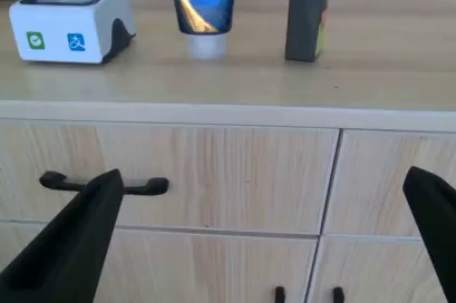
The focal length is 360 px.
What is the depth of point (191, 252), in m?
0.415
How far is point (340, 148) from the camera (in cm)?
30.9
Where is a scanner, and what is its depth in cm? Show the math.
Position in the image: (68, 28)
Edge pixels: (12, 29), (135, 29)
Size in the image = 135 - 12 = 123 px
True size ≈ 12.8 cm
Distance from the camera = focal length × true size / size in the image = 360 × 12.8 / 123 = 37.5 cm
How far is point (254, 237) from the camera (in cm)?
39.2
